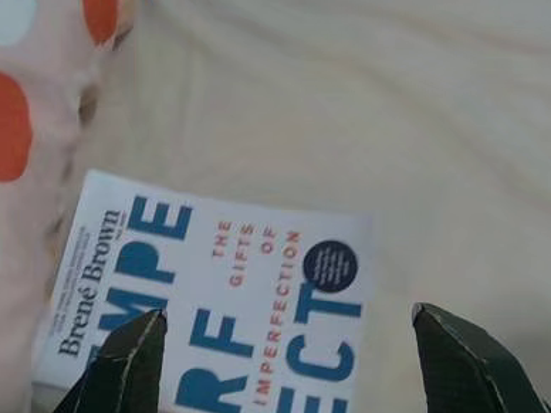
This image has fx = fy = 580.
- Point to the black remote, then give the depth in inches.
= no black remote in view
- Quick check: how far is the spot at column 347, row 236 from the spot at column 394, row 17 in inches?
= 10.1
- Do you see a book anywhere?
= yes
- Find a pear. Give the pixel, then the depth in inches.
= can't see any pear
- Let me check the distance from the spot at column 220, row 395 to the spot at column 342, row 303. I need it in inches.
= 3.6
